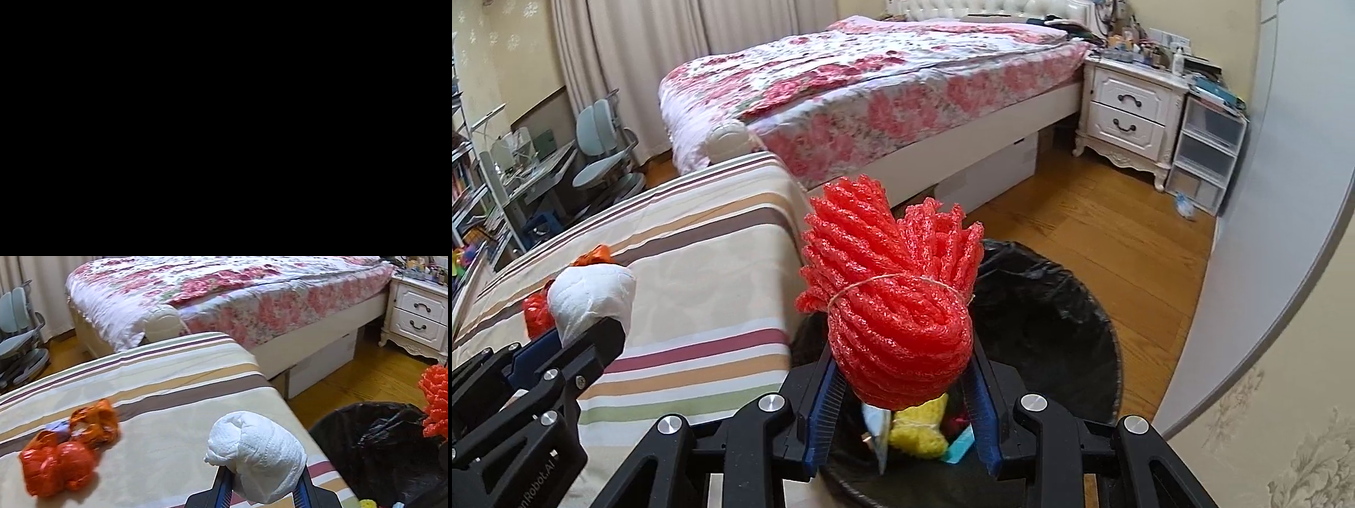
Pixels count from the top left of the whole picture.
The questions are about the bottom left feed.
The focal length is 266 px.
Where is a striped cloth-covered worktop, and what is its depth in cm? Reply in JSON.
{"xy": [154, 391], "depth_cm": 30.2}
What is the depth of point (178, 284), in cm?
73.0
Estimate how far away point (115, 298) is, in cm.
73.0
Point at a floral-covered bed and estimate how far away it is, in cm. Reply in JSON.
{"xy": [231, 287], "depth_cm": 74.5}
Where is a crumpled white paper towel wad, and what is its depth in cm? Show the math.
Location: (258, 455)
Endpoints: (233, 480), (280, 425)
Apparent span = sqrt((280 - 233)^2 + (480 - 425)^2) = 72 px
Actual span: about 3.1 cm
Depth = focal length * actual span / apparent span = 266 * 3.1 / 72 = 11.5 cm
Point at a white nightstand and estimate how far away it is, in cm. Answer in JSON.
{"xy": [422, 315], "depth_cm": 145.4}
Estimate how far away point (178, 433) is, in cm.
24.7
